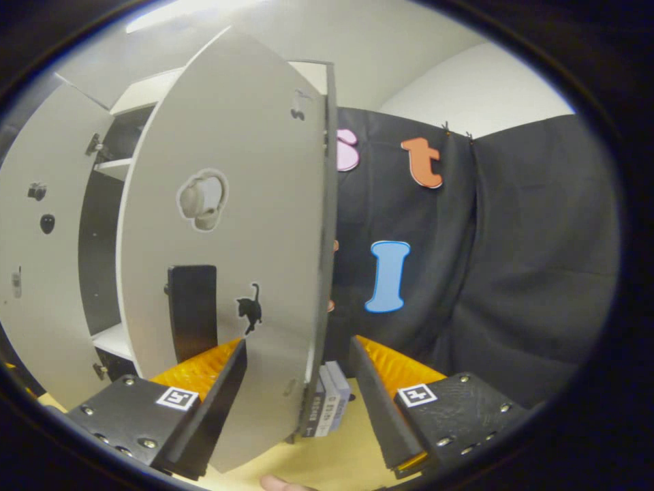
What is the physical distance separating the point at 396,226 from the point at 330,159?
1.859 feet

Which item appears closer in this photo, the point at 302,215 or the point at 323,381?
the point at 302,215

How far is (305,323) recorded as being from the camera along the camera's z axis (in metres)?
0.30

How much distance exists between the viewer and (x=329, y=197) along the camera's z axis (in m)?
0.32

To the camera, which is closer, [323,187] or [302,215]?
[302,215]

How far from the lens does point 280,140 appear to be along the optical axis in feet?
0.78

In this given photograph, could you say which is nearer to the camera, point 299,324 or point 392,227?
point 299,324

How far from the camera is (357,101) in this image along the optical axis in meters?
1.84

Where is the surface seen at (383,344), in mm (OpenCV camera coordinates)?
(258, 471, 831)

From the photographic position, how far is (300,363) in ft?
0.96

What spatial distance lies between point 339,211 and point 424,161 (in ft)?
1.57

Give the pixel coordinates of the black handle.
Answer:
[191,310]

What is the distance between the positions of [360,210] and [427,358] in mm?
907

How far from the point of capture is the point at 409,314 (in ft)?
2.73

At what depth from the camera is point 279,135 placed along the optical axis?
235 millimetres

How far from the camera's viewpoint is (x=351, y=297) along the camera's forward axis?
0.81 m

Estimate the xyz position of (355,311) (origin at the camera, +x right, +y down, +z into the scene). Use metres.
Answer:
(0.115, 0.289, 0.808)

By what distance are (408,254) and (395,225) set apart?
0.14 meters
